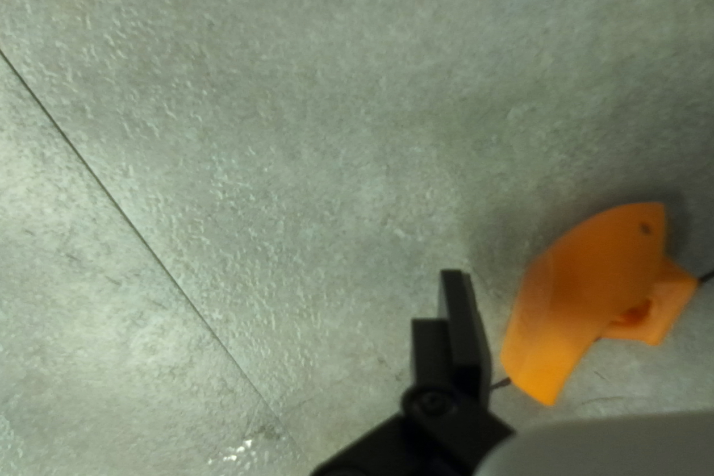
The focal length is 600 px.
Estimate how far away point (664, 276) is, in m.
0.157
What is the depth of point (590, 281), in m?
0.150
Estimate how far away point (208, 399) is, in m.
0.189
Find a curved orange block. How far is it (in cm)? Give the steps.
Position in the image: (568, 293)
Edges: (501, 350), (667, 256)
Size in pixels = sqrt((667 - 501)^2 + (350 - 256)^2) = 191 px
Real size: about 5.1 cm
Distance from the camera = focal length * real size / size in pixels = 600 * 5.1 / 191 = 16.0 cm
